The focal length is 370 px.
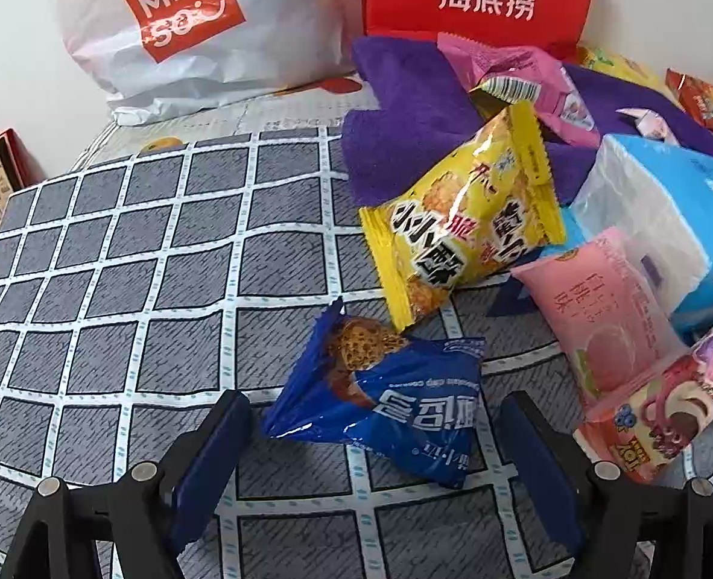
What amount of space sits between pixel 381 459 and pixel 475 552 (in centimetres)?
4.2

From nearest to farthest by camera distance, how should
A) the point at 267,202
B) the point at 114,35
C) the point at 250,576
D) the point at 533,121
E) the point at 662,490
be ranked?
the point at 662,490 < the point at 250,576 < the point at 533,121 < the point at 267,202 < the point at 114,35

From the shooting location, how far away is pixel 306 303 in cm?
14.3

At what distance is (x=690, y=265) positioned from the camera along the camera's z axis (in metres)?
0.093

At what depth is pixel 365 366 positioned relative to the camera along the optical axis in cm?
11.5

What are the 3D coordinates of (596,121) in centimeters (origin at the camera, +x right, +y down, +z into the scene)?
(21.0, -15.2, 25.5)

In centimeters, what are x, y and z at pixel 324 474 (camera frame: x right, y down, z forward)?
(-1.0, 5.6, 10.2)

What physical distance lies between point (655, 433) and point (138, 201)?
0.267 metres

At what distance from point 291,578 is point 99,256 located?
0.178m

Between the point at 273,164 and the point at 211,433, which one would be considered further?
the point at 273,164

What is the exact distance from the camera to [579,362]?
11.0 cm

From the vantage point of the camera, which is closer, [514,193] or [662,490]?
[662,490]

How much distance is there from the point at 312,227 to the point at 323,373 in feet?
0.257

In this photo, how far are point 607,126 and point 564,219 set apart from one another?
6.82 inches

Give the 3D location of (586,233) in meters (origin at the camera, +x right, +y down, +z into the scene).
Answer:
(0.117, -0.029, 0.163)

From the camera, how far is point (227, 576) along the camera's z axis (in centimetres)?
8.0

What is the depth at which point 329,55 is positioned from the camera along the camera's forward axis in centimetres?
30.1

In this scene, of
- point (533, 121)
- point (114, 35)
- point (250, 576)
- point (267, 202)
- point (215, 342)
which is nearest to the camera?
point (250, 576)

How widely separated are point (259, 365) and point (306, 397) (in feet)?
0.087

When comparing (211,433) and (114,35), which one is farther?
(114,35)

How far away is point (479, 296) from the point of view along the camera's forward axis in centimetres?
14.5

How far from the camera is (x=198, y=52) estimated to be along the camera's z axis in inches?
9.65

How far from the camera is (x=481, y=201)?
117 millimetres
